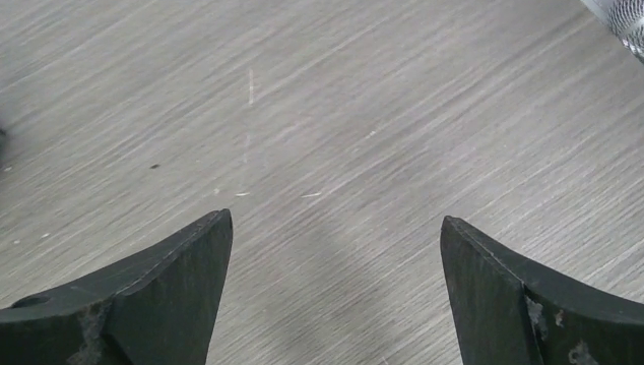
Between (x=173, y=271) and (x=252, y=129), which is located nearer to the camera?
(x=173, y=271)

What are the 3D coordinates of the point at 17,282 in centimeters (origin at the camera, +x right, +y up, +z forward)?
(-20.9, -6.8, 30.9)

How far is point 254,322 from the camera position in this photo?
0.915 ft

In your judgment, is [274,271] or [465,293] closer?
[465,293]

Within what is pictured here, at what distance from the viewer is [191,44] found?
0.344 metres

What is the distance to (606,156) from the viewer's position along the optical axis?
0.905 feet

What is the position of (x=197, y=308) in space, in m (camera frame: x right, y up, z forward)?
(-0.034, -0.034, 0.121)

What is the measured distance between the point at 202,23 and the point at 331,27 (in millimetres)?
103

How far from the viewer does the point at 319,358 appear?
267 mm

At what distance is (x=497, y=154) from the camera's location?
287mm

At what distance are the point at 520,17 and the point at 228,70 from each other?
220 mm

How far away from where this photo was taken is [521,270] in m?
0.094

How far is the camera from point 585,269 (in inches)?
10.21

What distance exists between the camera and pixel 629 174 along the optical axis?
27.1cm

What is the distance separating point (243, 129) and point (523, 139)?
19.4cm

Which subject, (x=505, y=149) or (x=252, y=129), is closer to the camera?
(x=505, y=149)

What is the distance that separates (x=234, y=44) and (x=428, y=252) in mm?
211

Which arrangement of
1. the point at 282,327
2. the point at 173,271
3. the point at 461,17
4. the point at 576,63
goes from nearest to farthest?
the point at 173,271 → the point at 282,327 → the point at 576,63 → the point at 461,17

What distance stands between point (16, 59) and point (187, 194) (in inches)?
7.71

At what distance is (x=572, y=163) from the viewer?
27.8 cm

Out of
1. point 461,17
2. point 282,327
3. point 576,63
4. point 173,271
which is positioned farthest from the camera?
point 461,17

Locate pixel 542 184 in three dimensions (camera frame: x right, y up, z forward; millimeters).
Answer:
(143, -1, 277)

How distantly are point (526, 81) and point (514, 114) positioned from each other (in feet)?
0.087
